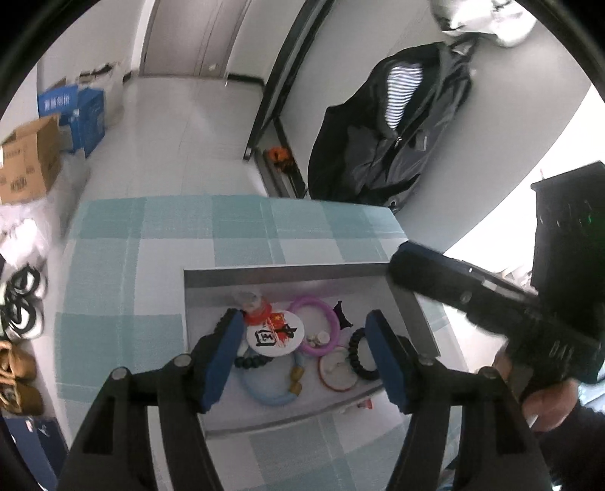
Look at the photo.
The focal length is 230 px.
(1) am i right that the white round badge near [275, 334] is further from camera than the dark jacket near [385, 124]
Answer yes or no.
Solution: no
